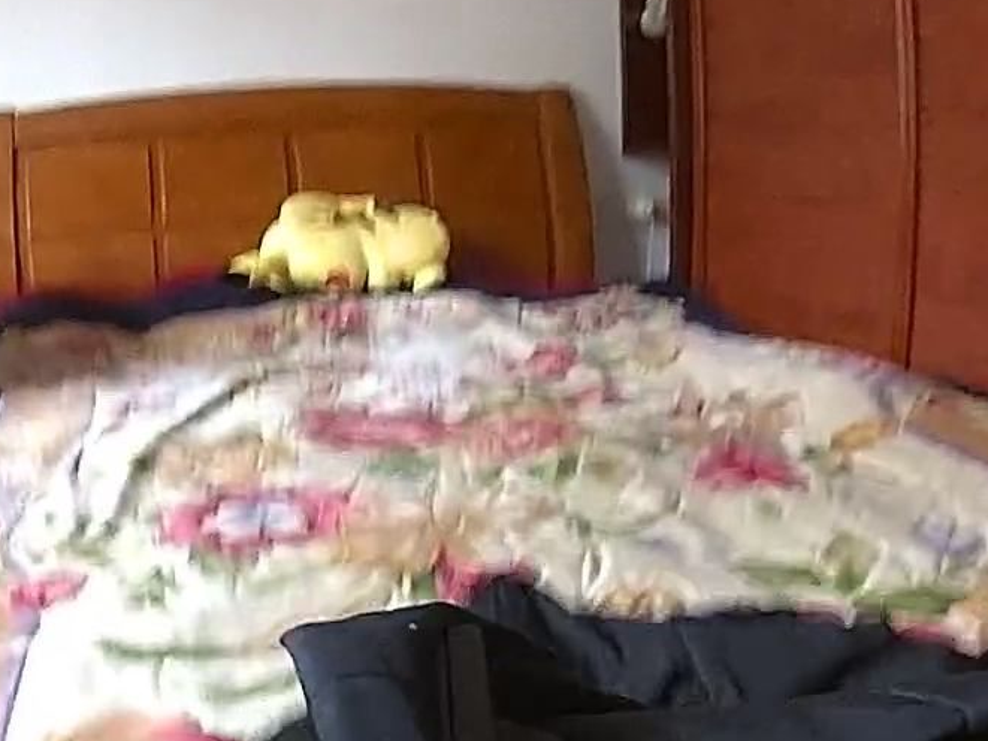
(1) If the robot turns its camera a little to the right, does the yellow plush toy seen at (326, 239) move toward the middle of the view?
(A) no
(B) yes
Solution: A
(2) From which side should air be blown at the yellow plush toy to move it toward the photo's middle, right or left?
(A) left
(B) right
Solution: A
